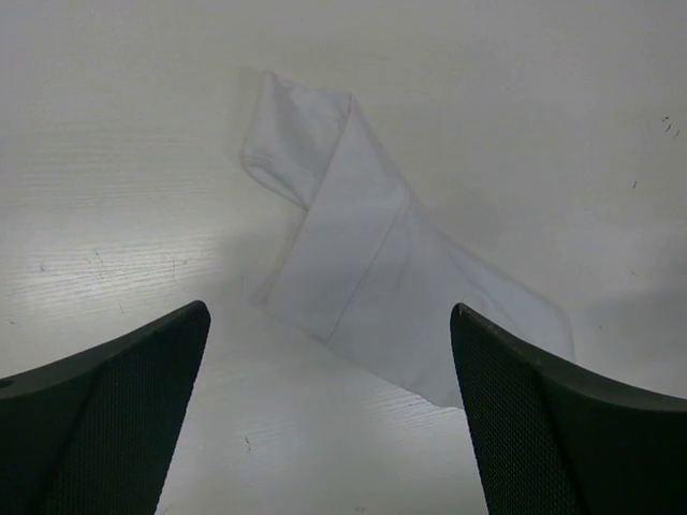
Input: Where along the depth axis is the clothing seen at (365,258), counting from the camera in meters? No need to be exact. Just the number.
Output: 0.37
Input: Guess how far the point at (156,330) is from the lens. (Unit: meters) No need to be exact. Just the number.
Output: 0.11
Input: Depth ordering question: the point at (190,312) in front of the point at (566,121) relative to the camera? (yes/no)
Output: Yes
